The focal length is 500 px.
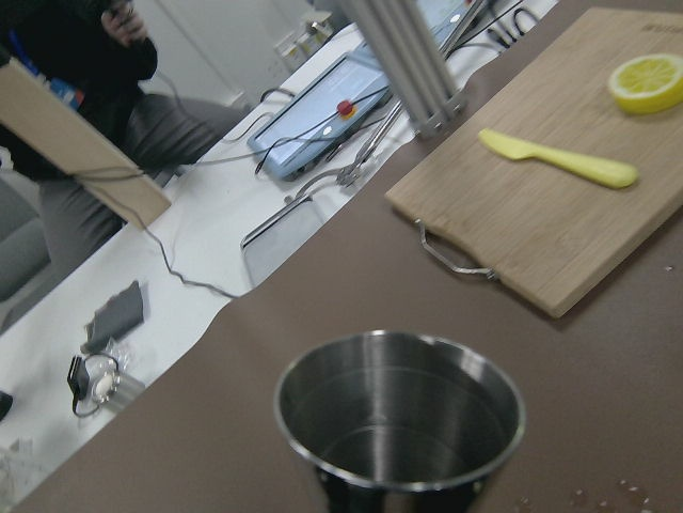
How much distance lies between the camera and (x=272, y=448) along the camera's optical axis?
0.399 metres

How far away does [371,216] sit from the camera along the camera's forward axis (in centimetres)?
52.5

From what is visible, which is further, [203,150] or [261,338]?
[203,150]

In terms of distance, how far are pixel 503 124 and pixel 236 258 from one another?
0.427 m

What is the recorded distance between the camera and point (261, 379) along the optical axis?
17.59 inches

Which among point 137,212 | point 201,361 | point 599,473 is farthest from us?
point 137,212

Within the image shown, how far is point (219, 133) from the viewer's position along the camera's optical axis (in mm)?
1044

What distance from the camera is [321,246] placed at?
526 millimetres

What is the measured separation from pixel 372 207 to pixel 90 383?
0.365 meters

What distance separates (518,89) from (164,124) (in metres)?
0.748

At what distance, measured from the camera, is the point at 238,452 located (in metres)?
0.410

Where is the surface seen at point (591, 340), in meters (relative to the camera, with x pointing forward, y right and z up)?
(0.347, 0.174, -0.057)

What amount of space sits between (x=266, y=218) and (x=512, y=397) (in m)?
0.628

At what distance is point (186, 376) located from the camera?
1.606 ft

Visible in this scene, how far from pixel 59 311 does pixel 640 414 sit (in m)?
0.886

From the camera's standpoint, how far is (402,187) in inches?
20.29

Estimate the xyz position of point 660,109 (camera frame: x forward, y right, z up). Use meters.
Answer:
(0.425, 0.274, 0.129)

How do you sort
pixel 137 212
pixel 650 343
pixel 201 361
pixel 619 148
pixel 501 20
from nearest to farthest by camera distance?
pixel 650 343
pixel 619 148
pixel 201 361
pixel 501 20
pixel 137 212

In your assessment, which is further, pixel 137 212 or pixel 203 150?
pixel 203 150

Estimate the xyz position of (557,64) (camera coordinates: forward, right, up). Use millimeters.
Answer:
(530, 231, 208)

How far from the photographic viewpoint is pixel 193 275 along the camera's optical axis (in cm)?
77.8

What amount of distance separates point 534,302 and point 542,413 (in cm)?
8.9

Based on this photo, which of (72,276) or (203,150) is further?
(203,150)
